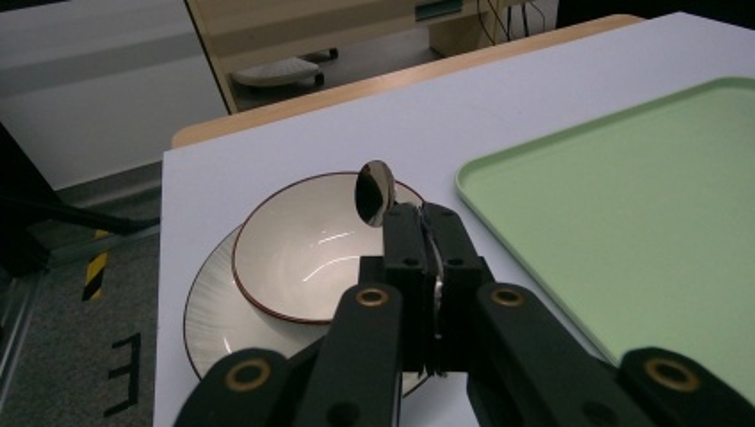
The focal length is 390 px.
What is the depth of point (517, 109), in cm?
43.9
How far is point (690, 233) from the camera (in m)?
0.283
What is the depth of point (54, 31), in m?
1.095
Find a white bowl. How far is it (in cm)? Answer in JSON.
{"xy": [303, 255], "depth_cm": 26.1}
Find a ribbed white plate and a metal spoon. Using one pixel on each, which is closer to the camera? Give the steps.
Ribbed white plate: at (209, 315), depth ≈ 24.2 cm
Metal spoon: at (374, 191), depth ≈ 18.8 cm
Comparison: 18.8 < 24.2
Closer to the camera: metal spoon
